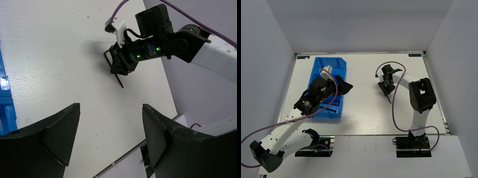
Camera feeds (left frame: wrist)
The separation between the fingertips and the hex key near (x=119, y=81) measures 38cm.
